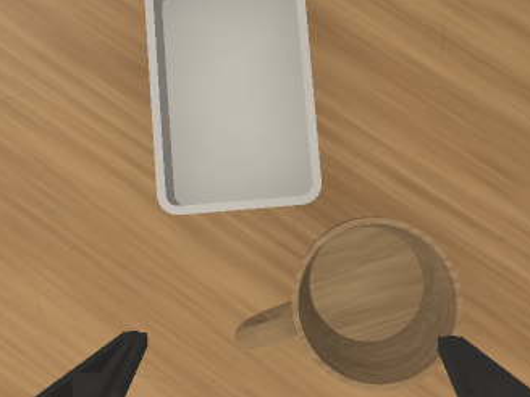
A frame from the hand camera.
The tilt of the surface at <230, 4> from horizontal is 0 degrees.
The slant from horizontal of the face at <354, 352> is 85 degrees.
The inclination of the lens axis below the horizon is 85 degrees.
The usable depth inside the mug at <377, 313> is 7 cm.
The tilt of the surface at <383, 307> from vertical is 90 degrees.
